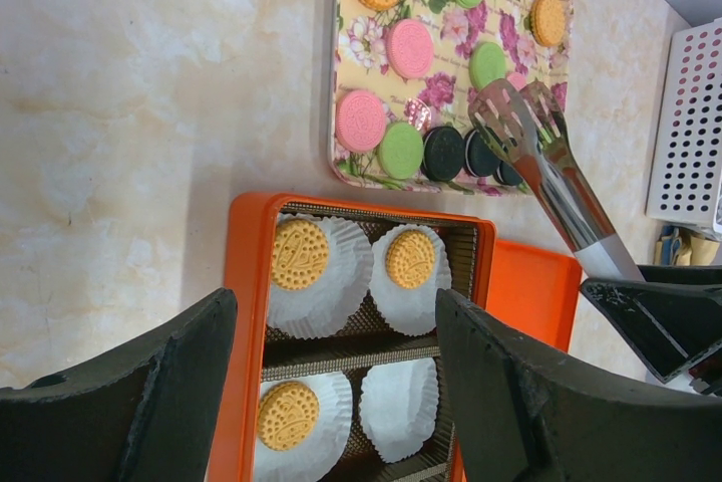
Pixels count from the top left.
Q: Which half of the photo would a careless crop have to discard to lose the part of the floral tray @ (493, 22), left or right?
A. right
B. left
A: A
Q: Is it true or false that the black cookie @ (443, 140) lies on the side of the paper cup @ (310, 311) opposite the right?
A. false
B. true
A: A
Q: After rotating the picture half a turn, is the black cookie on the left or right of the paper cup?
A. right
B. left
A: B
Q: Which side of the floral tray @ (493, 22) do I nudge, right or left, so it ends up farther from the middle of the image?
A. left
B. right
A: A
